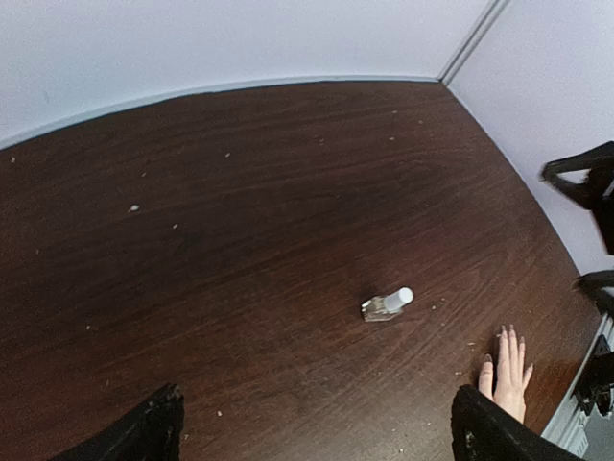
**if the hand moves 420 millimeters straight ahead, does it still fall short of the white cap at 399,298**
no

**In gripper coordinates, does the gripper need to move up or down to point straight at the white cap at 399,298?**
down

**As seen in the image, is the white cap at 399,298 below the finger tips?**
no

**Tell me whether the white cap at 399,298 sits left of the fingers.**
no

